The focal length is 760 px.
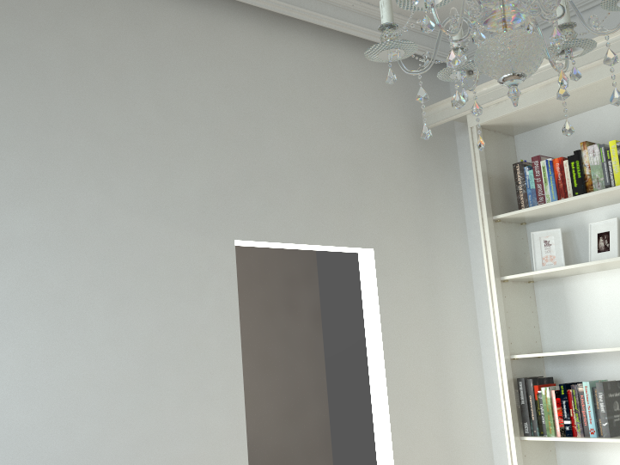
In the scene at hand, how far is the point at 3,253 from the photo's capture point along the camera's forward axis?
280 cm

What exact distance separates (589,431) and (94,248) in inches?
96.4

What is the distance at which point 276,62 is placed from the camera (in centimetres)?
388

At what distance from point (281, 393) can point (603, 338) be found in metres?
2.40

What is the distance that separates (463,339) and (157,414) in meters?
2.02

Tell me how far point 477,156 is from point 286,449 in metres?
2.60

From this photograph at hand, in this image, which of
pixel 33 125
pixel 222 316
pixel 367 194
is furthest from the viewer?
pixel 367 194

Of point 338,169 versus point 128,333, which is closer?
point 128,333

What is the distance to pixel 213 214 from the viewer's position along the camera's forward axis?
3451mm

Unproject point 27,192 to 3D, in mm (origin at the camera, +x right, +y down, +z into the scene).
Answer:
(-1094, -156, 2902)

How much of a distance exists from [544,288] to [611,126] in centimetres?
92

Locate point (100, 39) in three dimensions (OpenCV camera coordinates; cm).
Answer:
(-90, -83, 324)

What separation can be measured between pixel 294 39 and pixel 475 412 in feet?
7.56

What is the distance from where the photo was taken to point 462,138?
4.71 m

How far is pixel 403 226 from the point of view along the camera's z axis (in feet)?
14.0

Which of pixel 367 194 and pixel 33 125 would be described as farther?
pixel 367 194

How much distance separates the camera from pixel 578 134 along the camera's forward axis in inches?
162

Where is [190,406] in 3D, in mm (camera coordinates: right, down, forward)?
(-505, 731, 3190)

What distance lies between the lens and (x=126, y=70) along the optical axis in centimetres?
330

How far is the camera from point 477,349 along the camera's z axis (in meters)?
4.49

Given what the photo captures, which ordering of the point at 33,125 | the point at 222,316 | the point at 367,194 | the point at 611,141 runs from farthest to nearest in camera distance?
1. the point at 367,194
2. the point at 611,141
3. the point at 222,316
4. the point at 33,125

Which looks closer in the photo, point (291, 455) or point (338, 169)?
point (338, 169)

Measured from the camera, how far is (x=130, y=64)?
332cm
